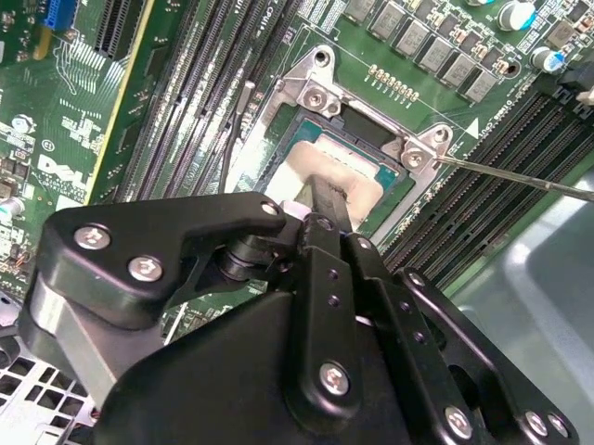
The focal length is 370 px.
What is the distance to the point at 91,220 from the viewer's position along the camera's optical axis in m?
0.075

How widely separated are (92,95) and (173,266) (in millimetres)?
106

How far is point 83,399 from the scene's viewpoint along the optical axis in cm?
23.8

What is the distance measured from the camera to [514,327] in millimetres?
153

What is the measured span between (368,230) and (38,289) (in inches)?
5.13

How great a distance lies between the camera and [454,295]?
0.619 feet

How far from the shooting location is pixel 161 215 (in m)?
0.087

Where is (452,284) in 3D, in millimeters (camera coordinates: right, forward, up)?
(79, 185, -33)

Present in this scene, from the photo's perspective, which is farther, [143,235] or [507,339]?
[507,339]

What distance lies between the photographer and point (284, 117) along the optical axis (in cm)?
14.5

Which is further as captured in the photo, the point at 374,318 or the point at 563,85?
the point at 563,85

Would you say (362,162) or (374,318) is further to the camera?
(362,162)

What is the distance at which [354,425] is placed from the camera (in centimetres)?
6.6

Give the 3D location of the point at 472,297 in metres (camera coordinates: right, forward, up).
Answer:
(0.087, 0.180, -0.038)

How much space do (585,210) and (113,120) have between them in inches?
7.29

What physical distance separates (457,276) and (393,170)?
7.0 centimetres

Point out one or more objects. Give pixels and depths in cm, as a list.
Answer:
- cpu (325, 160): 14.7 cm

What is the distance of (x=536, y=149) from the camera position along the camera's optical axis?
148 millimetres
